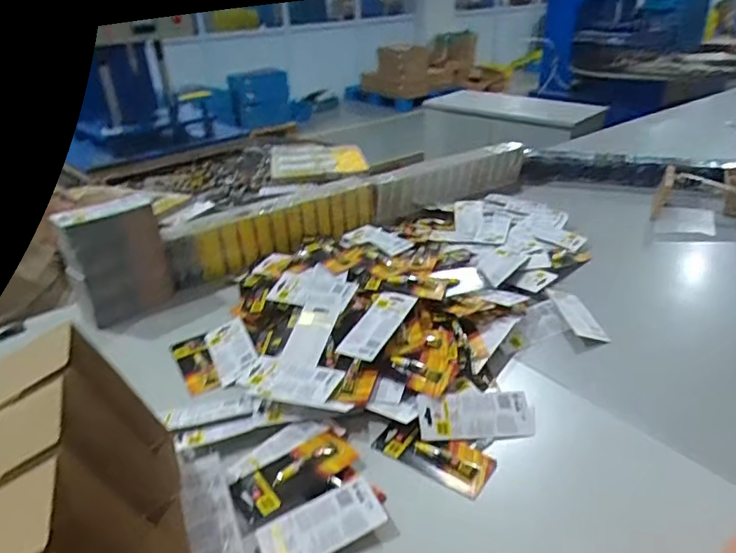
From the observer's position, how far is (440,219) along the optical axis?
1.325 metres

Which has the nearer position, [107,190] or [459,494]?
[459,494]

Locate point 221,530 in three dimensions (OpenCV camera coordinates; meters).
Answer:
(-0.155, 0.269, 0.565)

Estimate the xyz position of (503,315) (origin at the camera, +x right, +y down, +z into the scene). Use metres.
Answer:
(0.230, 0.067, 0.896)

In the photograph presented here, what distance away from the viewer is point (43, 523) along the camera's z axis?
353 millimetres

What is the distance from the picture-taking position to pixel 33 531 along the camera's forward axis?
35.0cm

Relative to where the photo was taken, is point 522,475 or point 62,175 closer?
point 522,475

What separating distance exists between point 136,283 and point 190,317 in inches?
4.61

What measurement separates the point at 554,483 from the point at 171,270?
797mm

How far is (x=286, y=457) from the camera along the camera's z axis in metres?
0.689

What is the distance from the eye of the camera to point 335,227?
1.280 m

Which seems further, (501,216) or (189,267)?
(501,216)

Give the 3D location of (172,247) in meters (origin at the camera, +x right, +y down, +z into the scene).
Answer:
(-0.387, -0.058, 1.073)

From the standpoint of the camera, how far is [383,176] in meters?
1.361

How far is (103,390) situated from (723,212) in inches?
51.87

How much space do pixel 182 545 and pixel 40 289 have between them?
86.3 cm

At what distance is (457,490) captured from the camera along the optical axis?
0.649 meters

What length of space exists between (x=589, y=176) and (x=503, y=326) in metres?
0.820

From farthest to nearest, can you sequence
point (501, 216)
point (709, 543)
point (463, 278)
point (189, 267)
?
point (501, 216)
point (189, 267)
point (463, 278)
point (709, 543)

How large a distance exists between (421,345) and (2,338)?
0.747 metres

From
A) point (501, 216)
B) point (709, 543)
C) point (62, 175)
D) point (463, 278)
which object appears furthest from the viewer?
point (62, 175)

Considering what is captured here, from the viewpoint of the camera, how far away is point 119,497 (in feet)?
1.515

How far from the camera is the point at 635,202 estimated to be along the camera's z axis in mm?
1474
